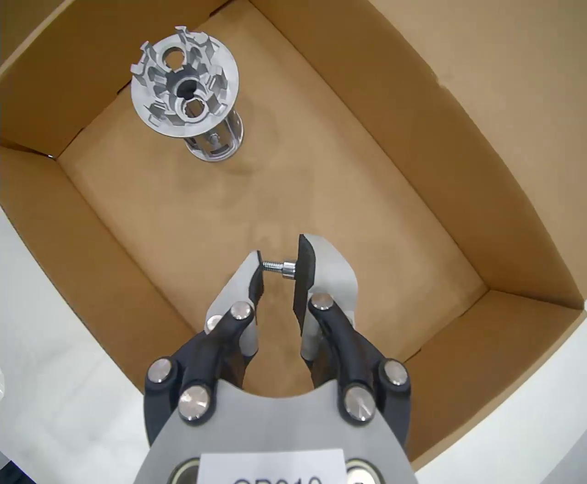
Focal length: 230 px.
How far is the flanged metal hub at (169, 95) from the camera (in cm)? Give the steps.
Actual size ≈ 5.7 cm
Edges: (132, 99), (237, 90)
Apparent size = √((237 − 132)² + (99 − 90)²) = 105 px
Distance = focal length × actual size / apparent size = 230 × 5.7 / 105 = 12.5 cm
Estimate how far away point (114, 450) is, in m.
0.179
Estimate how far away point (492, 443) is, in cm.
18.3
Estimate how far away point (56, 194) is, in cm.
15.6
